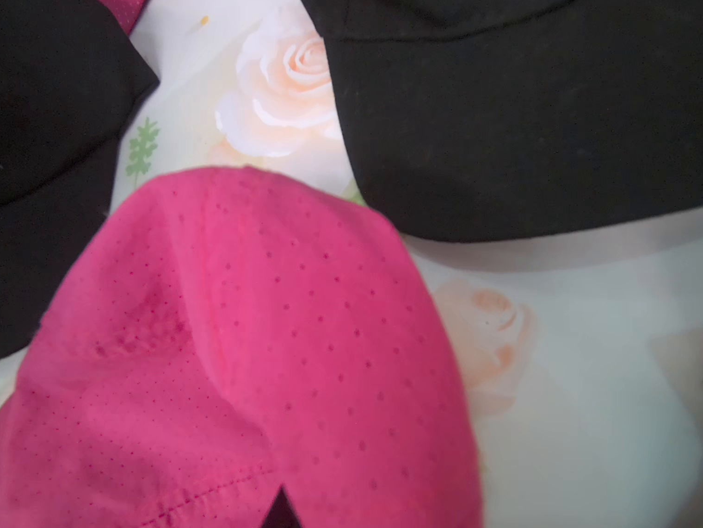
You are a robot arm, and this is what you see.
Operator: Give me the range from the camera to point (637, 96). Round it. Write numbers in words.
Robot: Nine centimetres
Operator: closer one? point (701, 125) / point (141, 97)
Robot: Point (701, 125)
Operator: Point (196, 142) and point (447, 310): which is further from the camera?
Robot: Point (196, 142)
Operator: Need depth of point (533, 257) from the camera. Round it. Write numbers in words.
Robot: Eleven centimetres
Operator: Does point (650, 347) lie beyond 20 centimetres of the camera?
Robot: No
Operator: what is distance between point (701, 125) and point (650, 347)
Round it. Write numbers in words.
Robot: Six centimetres
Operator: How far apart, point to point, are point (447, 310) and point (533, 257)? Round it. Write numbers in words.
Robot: Three centimetres
